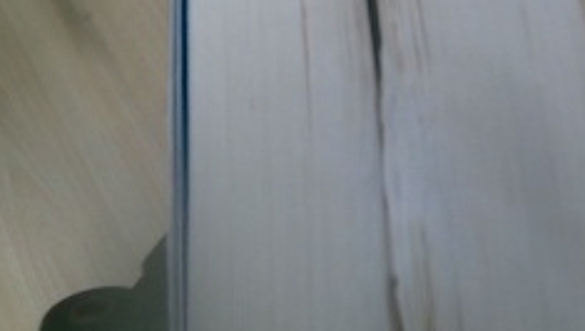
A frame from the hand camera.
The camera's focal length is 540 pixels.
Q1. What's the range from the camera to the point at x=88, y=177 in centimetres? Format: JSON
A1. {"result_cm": 32.5}

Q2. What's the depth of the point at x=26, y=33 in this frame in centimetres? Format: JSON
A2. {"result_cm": 35.4}

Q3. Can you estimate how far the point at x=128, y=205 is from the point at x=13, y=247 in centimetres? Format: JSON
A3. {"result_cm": 6.8}

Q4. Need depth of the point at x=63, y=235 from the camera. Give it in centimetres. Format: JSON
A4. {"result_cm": 32.1}

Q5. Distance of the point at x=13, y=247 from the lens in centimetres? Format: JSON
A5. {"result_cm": 32.6}

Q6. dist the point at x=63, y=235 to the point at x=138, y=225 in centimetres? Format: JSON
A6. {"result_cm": 4.3}

